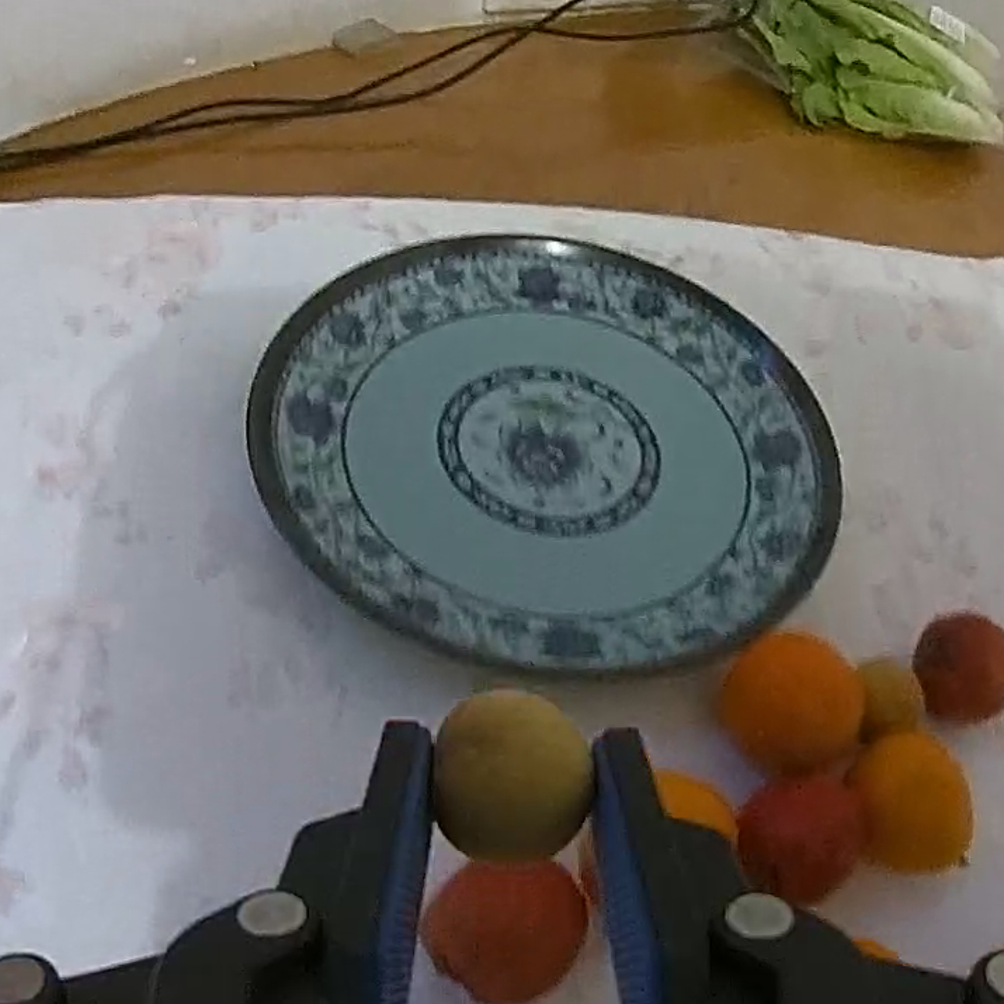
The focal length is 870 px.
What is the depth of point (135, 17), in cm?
37.9
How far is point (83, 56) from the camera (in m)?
0.377
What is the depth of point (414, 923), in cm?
9.3
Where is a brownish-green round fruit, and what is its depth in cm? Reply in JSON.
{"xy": [513, 778], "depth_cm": 11.1}
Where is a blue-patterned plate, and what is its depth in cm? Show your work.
Pixel: (545, 454)
Endpoints: (247, 408), (839, 503)
Span in pixels = sqrt((839 - 247)**2 + (503 - 408)**2) = 600 px
Physical span ~ 17.4 cm
Depth = focal length * physical span / span in pixels = 870 * 17.4 / 600 = 25.2 cm
